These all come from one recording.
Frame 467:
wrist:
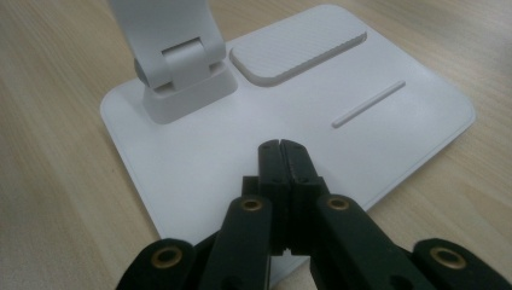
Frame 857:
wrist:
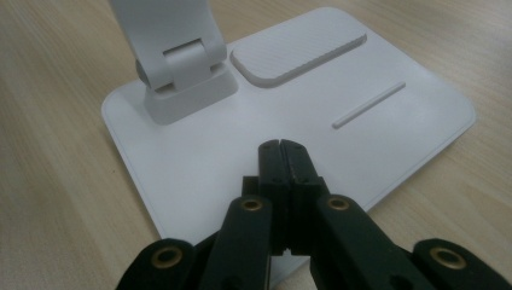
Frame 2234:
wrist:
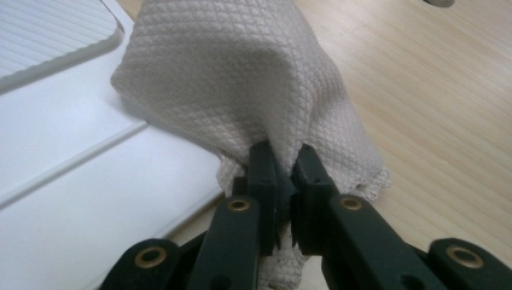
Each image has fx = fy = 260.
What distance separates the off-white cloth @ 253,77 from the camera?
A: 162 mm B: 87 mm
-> B
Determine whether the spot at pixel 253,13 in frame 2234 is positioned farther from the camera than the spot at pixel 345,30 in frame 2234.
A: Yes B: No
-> B
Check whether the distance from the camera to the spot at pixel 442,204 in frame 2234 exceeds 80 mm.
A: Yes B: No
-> A
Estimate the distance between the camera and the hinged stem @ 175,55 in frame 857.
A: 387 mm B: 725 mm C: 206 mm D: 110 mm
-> D
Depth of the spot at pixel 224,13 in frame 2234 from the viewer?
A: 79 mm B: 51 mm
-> A
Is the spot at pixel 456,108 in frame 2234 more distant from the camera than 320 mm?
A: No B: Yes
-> A
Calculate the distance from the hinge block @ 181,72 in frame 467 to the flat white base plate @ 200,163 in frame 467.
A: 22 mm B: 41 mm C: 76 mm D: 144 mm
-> B
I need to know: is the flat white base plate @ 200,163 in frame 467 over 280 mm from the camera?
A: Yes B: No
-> B
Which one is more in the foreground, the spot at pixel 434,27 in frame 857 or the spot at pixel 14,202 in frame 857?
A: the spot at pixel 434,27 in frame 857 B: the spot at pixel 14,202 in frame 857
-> B
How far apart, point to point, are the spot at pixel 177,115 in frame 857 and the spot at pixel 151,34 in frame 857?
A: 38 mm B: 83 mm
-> A
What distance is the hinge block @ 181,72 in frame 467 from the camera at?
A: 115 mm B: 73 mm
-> A
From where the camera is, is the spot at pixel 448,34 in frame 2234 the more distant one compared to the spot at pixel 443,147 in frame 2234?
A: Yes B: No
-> A
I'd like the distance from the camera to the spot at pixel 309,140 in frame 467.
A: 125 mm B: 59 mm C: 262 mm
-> A
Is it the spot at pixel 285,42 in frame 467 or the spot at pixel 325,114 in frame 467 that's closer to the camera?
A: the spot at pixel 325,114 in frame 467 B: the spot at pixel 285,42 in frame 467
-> A
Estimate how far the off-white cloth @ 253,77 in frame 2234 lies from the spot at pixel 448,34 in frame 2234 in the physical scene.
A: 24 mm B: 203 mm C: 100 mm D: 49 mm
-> B
